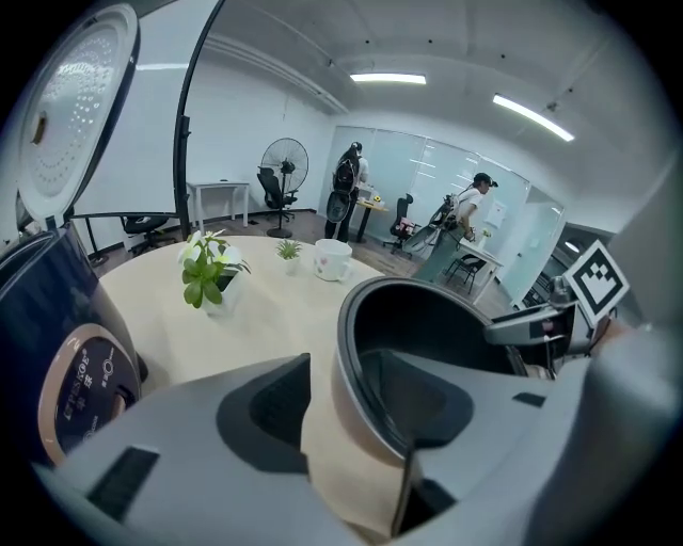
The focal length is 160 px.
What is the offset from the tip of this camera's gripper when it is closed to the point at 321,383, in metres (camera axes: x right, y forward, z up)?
(-0.037, 0.096, -0.104)

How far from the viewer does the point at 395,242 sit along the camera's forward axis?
10.555 feet

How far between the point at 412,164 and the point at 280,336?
3701mm

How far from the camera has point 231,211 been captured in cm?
248.4

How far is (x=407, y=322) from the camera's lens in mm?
226

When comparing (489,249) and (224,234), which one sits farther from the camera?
(489,249)

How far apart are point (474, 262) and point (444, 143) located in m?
2.336

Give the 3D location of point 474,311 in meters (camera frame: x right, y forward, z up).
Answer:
(0.184, 0.184, -0.051)

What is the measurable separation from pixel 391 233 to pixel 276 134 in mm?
2947

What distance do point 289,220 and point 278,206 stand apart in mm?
439

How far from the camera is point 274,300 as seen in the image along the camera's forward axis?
0.325 metres

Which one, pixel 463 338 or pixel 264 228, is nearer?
pixel 463 338

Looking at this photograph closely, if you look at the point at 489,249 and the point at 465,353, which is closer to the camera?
the point at 465,353

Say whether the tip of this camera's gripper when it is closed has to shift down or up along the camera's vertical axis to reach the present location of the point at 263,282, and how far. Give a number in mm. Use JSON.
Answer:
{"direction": "up", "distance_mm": 37}

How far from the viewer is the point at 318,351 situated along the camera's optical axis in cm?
25.1

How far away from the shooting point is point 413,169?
107.33 inches

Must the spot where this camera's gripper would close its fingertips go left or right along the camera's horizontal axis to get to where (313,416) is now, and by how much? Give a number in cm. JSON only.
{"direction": "left", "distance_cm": 4.4}

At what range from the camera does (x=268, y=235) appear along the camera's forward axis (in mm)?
2303

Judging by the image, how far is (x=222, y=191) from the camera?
7.109 feet

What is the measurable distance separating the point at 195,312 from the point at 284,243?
0.255m

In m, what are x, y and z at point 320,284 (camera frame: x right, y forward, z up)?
(-0.054, 0.410, -0.023)

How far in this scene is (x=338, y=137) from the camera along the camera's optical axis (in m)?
3.163

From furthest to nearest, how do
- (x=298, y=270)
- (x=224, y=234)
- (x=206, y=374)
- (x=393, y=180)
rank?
1. (x=393, y=180)
2. (x=224, y=234)
3. (x=298, y=270)
4. (x=206, y=374)

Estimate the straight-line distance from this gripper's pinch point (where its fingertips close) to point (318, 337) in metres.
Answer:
0.181

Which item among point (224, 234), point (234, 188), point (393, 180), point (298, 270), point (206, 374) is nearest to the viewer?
point (206, 374)

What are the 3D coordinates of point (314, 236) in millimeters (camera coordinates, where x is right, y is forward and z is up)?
(-478, 2725, 679)

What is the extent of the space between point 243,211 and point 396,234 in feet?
9.078
